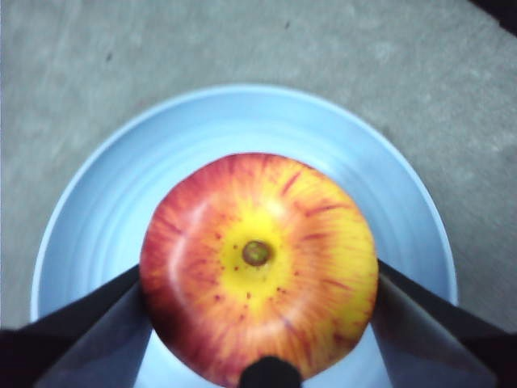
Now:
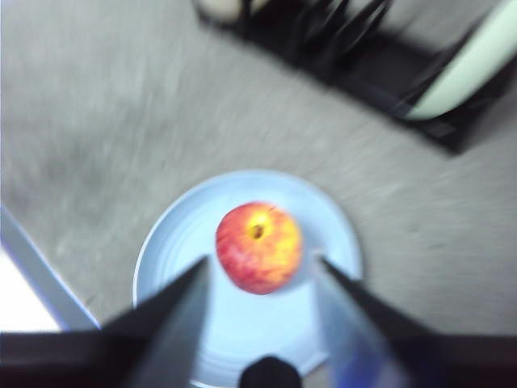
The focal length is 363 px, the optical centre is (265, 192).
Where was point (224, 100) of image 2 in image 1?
out of view
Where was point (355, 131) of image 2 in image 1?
[446, 33]
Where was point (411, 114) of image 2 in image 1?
out of view
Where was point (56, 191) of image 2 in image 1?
out of view
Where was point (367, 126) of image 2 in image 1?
[468, 27]
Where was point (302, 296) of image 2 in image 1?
hidden
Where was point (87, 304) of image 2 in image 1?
out of view
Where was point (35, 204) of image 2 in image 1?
out of view
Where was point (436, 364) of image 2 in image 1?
on the gripper
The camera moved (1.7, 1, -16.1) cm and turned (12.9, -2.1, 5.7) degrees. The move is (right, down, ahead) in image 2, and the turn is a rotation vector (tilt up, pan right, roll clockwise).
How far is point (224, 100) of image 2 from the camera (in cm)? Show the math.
In image 1: out of view, so can't triangulate
Depth by eye ≈ 46.5 cm
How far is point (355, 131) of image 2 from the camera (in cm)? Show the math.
In image 1: (446, 33)
Lens distortion: small
With the camera's turn undone = (446, 33) rotated by (-12.9, 2.1, -5.7) degrees = (437, 105)
Disparity in x = 437 − 355 = 82 px
Pixels from centre = 437 − 265 = 172 px
Depth = (focal length × move right − pixels from centre × move ahead) / disparity = (363 × 1.7 − 172 × (-16.1)) / 82 = (617.1 − (-2769.2)) / 82 = 3386.3 / 82 = 41.3 cm
